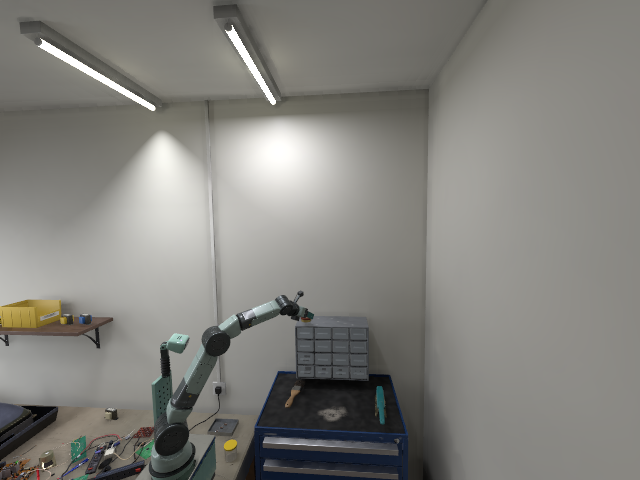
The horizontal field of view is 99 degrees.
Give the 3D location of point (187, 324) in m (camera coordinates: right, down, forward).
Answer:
(-0.833, 0.531, 1.720)

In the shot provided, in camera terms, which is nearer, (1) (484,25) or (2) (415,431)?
(1) (484,25)

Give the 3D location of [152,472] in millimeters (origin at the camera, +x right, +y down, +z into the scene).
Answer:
(-622, 864, 1016)

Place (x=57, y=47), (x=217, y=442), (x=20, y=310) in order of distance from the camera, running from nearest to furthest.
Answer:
(x=57, y=47) < (x=217, y=442) < (x=20, y=310)

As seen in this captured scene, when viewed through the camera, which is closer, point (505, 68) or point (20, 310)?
point (505, 68)

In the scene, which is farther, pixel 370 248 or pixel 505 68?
pixel 370 248

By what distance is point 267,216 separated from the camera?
5.324ft

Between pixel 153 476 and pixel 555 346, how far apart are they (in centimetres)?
136.1

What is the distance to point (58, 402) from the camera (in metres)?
1.843

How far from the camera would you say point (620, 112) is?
0.466m

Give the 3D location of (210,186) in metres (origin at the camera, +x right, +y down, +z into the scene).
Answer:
(-0.651, -0.318, 1.625)

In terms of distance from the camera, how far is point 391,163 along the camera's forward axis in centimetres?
154.0

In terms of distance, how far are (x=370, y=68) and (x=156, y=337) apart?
1971 mm

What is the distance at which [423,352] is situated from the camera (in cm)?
160.9

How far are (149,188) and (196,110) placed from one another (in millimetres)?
550

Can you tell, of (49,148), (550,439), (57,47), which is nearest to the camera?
(550,439)

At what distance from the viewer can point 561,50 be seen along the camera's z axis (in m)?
0.590

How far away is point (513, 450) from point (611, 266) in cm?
61.6

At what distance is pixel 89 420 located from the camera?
5.456 ft

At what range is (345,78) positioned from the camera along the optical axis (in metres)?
1.369

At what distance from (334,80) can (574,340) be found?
54.46 inches

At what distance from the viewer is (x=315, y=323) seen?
1.526m

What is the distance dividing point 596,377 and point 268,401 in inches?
52.49
